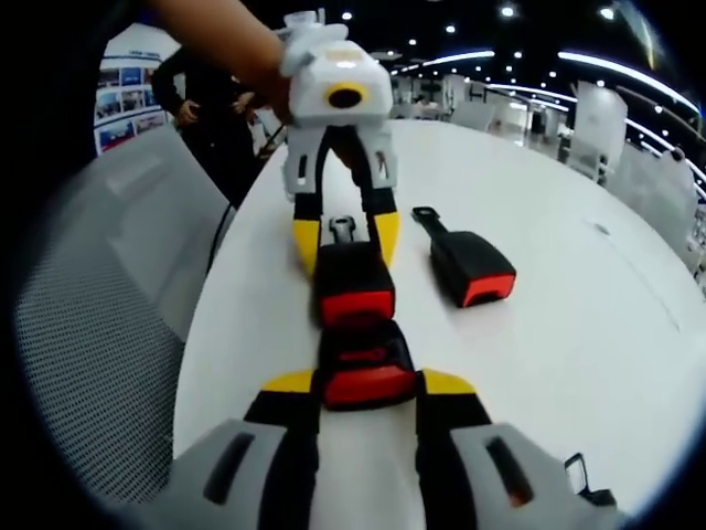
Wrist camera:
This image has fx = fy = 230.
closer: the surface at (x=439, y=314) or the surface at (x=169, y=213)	The surface at (x=439, y=314)
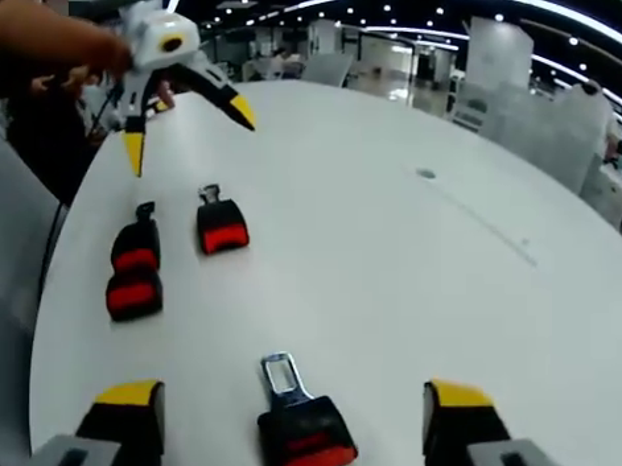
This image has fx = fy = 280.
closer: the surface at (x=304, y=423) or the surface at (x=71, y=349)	The surface at (x=304, y=423)
